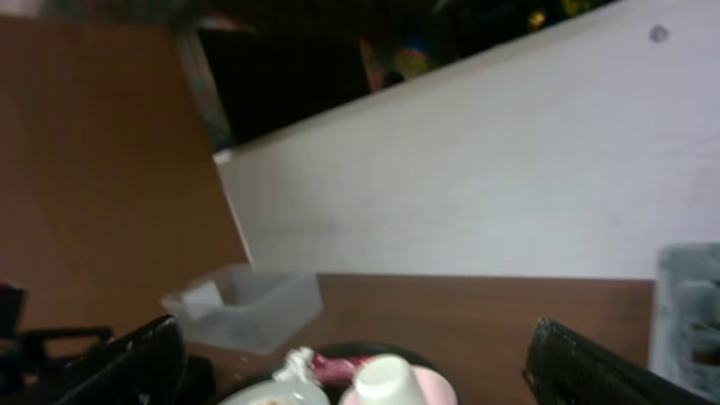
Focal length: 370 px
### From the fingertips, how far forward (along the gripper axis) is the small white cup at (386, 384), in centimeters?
15.7

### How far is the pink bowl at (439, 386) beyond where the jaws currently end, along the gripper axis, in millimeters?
173

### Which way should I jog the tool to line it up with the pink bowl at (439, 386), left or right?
right

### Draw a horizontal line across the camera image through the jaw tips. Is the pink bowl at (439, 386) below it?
yes

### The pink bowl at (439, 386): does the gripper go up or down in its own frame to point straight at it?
down

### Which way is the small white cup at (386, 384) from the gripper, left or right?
right

